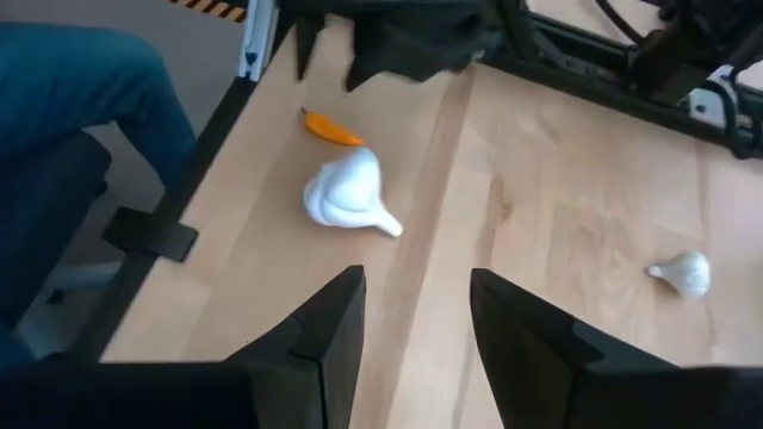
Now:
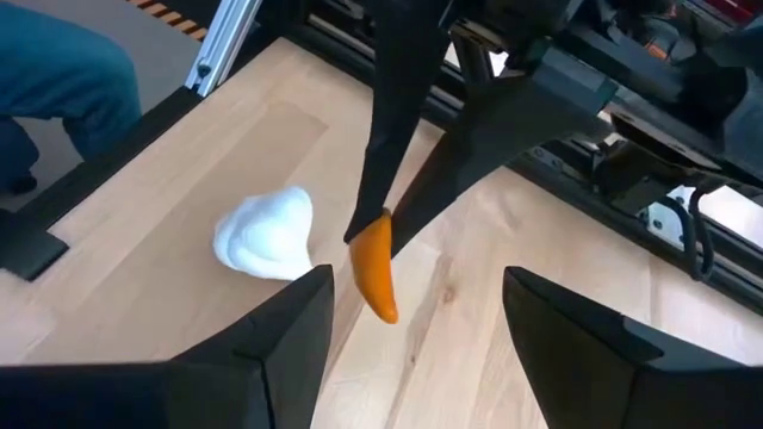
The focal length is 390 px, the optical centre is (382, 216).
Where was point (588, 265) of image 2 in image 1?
[632, 161]
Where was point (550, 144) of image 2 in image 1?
[579, 51]
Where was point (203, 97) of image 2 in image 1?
[256, 81]
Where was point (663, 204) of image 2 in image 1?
[704, 88]
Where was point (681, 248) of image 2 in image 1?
[724, 127]
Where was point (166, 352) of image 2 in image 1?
[293, 297]
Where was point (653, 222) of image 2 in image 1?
[696, 107]
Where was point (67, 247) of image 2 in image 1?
[197, 232]
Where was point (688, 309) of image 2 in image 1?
[738, 184]
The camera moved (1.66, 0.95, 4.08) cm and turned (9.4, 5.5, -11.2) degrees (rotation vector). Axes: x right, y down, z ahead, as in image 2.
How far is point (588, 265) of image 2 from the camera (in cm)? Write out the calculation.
In image 1: (632, 161)
Lens distortion: small
Without the rotation = (632, 161) rotated by (-9.4, -5.5, 11.2) degrees = (582, 270)
Disparity in x = 582 - 588 = -6 px, too small to triangulate
Estimated depth: about 34.7 cm
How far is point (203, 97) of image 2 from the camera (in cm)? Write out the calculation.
In image 1: (256, 81)
Lens distortion: small
Without the rotation = (256, 81) rotated by (-9.4, -5.5, 11.2) degrees = (243, 121)
Disparity in x = 243 - 203 = 40 px
Pixels from centre = 243 - 382 = -139 px
Depth = (focal length * move right - pixels from centre * move ahead) / disparity = (390 * 1.66 - (-139) * 4.08) / 40 = (647.4 - (-567.12)) / 40 = 1214.52 / 40 = 30.4 cm
